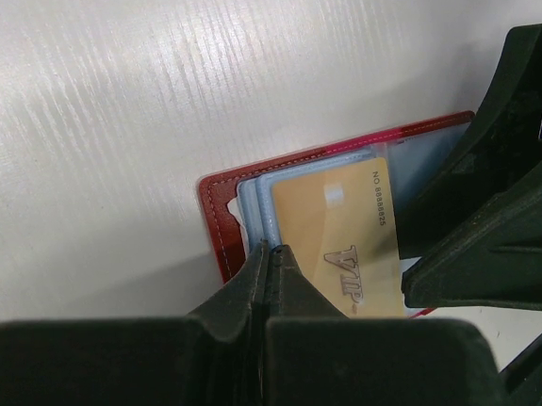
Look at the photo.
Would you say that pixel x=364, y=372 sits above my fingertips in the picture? No.
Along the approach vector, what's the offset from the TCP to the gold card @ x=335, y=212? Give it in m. Approx. 0.014 m.
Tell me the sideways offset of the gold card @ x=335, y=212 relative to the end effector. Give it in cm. 2.4 cm to the right, more or less.
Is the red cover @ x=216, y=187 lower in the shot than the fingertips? No.
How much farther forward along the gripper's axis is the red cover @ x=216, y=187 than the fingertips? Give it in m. Looks like 0.016 m.
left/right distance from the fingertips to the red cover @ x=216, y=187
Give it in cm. It's 2.3 cm to the left.
